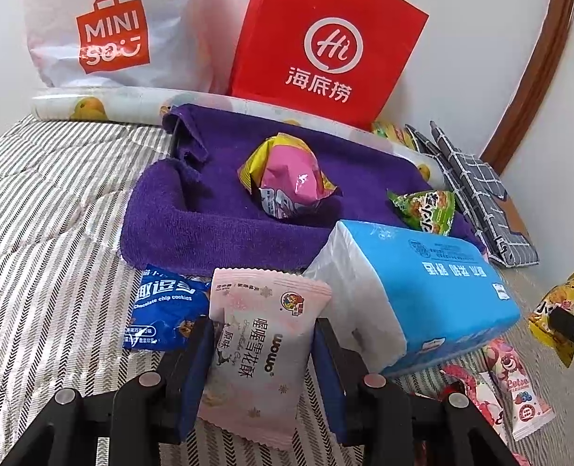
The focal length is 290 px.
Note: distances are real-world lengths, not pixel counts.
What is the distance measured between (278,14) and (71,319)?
15.27 inches

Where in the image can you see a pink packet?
(263, 350)

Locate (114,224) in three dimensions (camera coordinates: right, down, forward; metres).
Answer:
(-0.121, -0.007, 0.177)

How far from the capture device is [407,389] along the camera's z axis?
6.14 inches

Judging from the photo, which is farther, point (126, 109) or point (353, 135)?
point (353, 135)

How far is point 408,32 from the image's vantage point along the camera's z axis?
0.320 m

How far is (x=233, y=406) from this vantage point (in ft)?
0.334

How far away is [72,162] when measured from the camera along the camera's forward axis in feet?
0.692

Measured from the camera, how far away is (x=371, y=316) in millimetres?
131

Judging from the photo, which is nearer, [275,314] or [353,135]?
[275,314]

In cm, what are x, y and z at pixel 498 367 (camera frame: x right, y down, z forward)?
(18.2, 10.8, 17.7)

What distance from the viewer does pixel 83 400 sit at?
5.8 cm

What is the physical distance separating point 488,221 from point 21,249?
551mm

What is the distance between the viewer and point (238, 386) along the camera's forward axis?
103 mm

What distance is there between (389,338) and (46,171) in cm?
29.1

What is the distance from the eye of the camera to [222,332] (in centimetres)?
10.8

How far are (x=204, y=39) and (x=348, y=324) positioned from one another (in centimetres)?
37.1

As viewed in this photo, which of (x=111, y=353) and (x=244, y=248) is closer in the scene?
(x=111, y=353)
